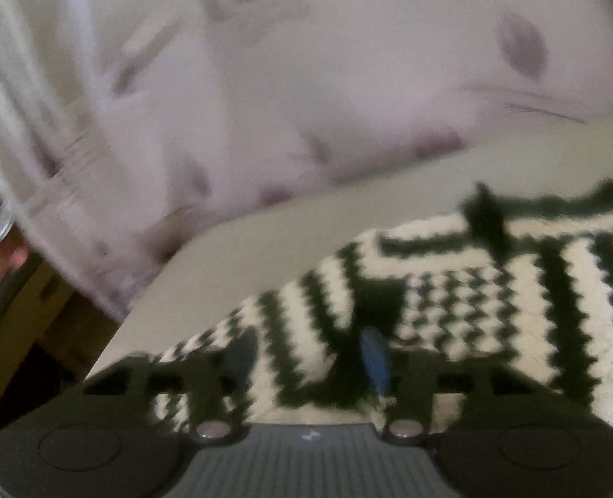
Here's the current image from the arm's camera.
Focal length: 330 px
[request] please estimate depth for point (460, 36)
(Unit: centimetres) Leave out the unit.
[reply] 26
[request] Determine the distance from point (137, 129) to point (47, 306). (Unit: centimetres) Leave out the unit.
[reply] 69
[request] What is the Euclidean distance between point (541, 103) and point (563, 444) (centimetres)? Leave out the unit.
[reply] 37
